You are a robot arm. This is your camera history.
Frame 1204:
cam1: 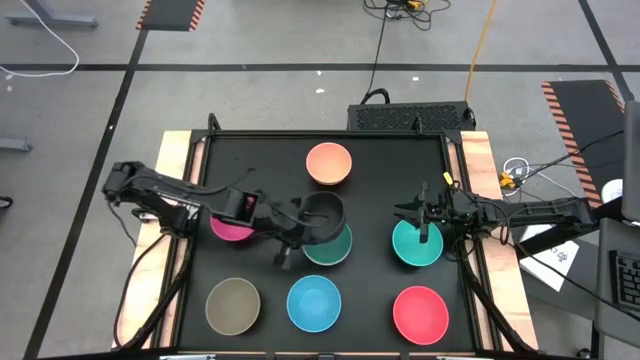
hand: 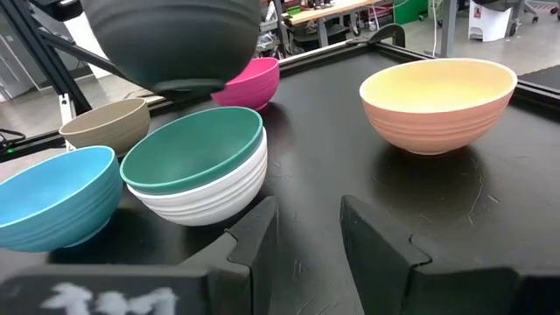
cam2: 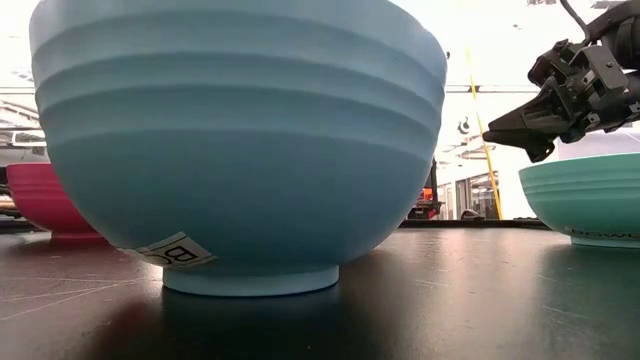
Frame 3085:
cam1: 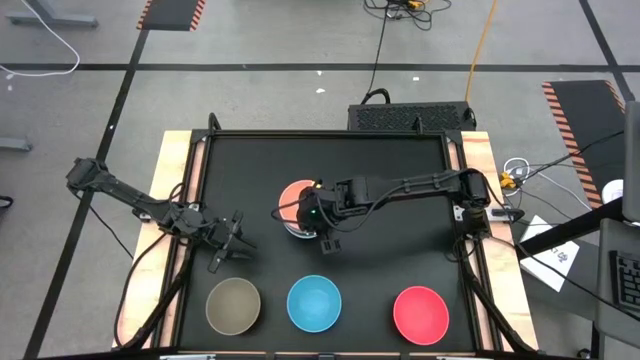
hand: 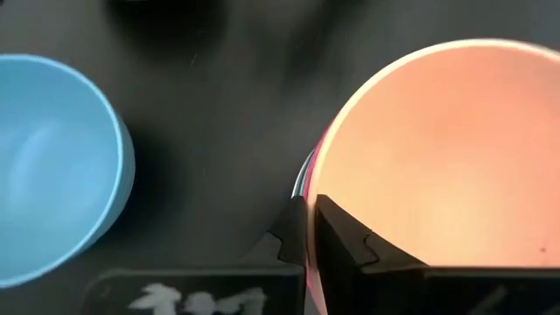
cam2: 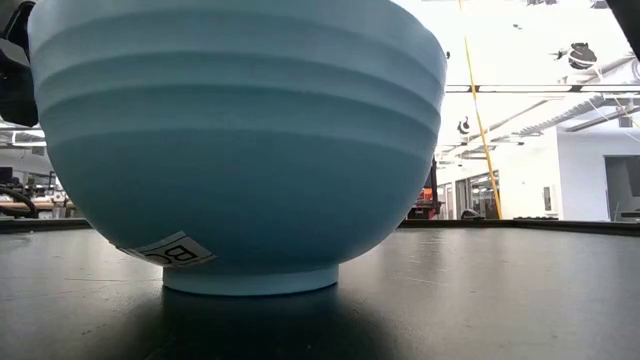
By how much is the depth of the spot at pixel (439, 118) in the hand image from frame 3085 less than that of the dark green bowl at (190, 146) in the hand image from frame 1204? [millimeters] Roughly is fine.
224 mm.
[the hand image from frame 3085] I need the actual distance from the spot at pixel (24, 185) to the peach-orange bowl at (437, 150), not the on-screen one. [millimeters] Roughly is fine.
306 mm.
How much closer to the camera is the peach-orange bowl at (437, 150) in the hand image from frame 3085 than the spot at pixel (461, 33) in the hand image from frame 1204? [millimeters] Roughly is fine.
3363 mm.
